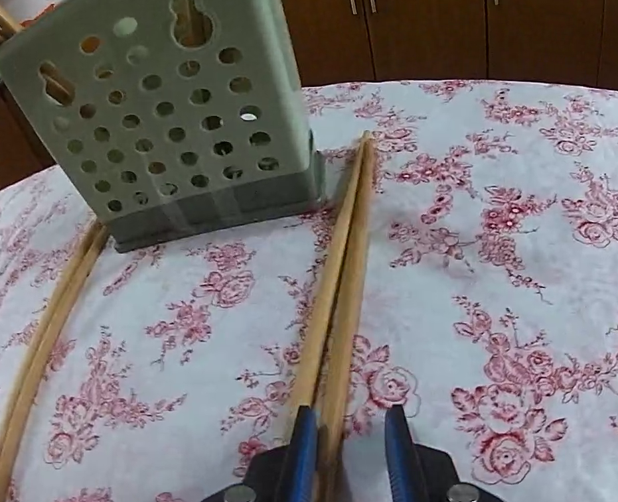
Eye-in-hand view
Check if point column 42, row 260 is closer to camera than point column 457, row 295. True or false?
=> false
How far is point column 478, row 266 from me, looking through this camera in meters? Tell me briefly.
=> Depth: 0.159 meters.
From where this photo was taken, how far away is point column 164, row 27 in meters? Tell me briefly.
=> 0.138 meters, roughly.
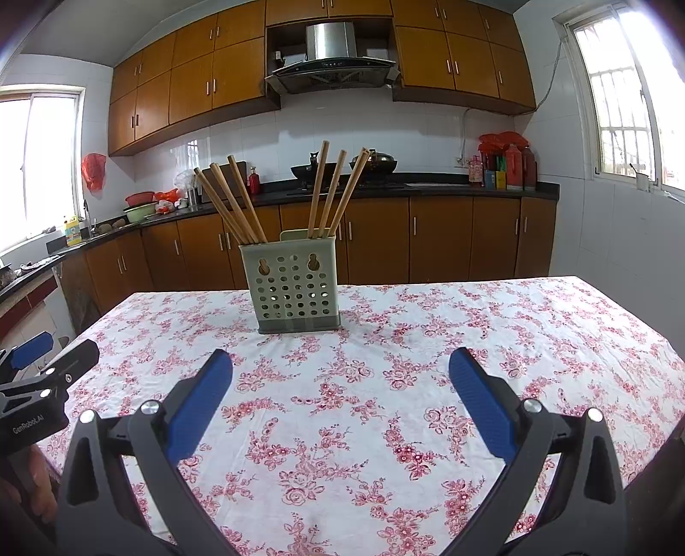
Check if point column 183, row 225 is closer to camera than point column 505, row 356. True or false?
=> false
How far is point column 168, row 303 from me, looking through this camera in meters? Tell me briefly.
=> Depth: 0.498 meters.
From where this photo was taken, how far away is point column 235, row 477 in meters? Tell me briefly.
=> 0.167 meters, roughly.
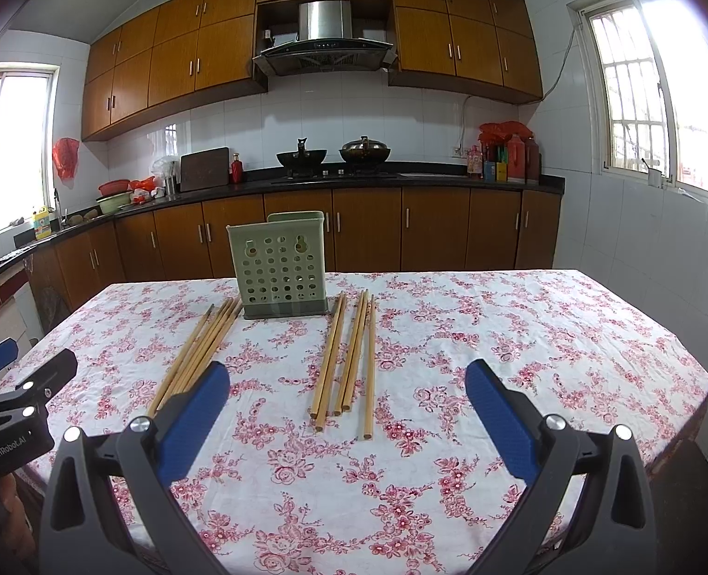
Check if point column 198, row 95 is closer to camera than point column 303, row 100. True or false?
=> true
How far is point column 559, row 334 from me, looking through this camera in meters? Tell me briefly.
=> Depth: 0.338 meters.
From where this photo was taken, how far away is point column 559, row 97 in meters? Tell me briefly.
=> 1.233 meters, roughly.
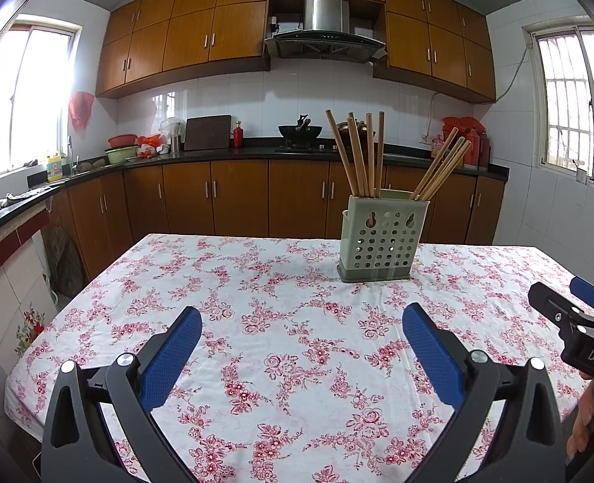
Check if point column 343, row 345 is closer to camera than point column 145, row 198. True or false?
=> true
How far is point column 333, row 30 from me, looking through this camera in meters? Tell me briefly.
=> Depth: 1.262 meters.
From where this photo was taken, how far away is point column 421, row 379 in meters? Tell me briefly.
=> 0.204 meters, roughly.
